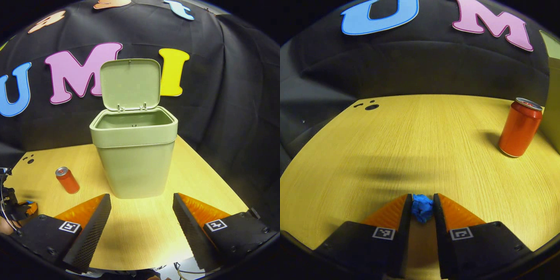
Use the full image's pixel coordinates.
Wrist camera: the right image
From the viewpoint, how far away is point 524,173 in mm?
157

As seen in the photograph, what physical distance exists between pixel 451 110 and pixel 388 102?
23.9 centimetres

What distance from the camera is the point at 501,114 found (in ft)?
1.125

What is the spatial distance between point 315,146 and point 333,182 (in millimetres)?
166

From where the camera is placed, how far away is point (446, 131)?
27.2 cm

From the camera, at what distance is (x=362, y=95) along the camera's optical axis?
49.4 cm

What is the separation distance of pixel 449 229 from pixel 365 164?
180mm

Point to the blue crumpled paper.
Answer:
[422, 207]

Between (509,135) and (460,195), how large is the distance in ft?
0.482

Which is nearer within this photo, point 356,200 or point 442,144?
point 356,200

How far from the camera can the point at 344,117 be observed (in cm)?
37.7

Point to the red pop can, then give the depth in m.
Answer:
(519, 126), 0.158 m

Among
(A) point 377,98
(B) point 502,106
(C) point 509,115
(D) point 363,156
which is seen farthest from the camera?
(A) point 377,98

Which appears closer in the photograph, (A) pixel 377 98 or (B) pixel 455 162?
(B) pixel 455 162

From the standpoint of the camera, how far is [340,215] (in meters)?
0.114

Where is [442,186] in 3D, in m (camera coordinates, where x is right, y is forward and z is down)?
(0.031, 0.159, 0.072)

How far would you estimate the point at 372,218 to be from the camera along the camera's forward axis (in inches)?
2.96

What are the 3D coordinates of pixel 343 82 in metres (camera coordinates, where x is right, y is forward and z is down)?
(-0.333, 0.419, -0.292)

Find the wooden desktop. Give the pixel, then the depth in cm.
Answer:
(412, 148), 22.9 cm

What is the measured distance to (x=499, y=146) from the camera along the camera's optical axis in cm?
21.2
